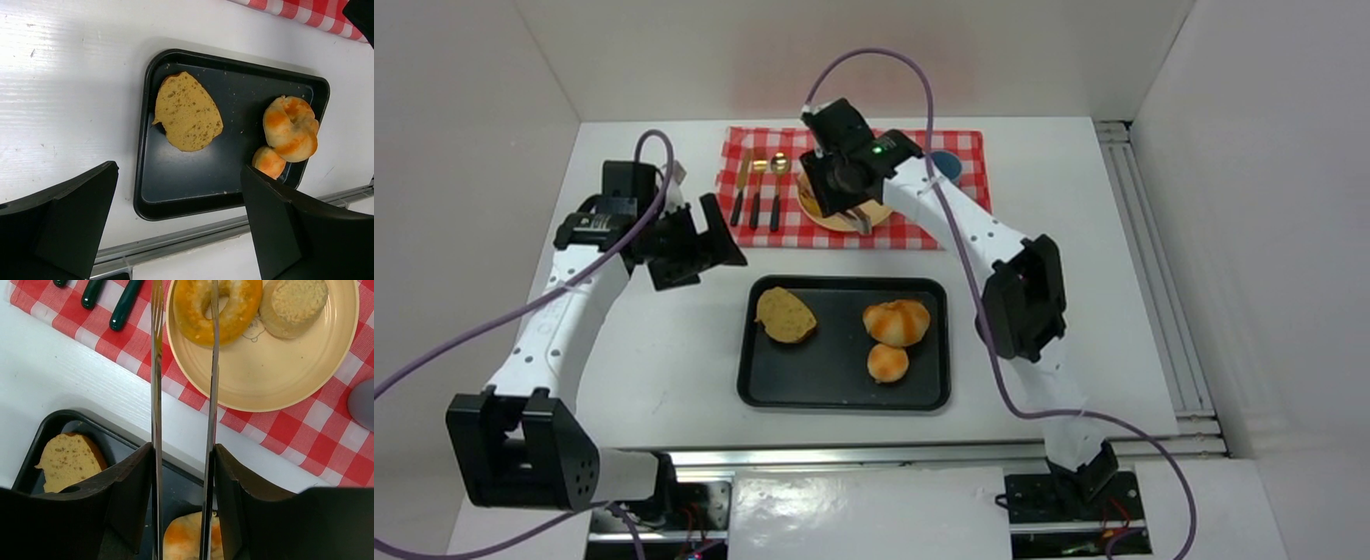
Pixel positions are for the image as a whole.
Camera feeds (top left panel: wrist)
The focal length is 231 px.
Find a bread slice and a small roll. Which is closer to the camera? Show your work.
Bread slice: pixel (187, 112), depth ≈ 29.7 cm
Small roll: pixel (269, 161), depth ≈ 38.8 cm
Compare the depths: 29.7 < 38.8
Closer: bread slice
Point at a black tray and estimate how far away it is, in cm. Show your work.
Location: (193, 192)
Endpoints: (214, 210), (241, 61)
Apparent span = sqrt((241 - 214)^2 + (210 - 61)^2) = 151 px
Physical span ≈ 23.9 cm
Distance = focal length * physical span / apparent span = 231 * 23.9 / 151 = 36.6 cm
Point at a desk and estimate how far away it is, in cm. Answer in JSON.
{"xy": [70, 87], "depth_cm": 25.1}
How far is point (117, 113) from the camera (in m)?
0.28
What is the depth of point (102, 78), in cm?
26.2
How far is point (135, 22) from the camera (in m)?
0.26
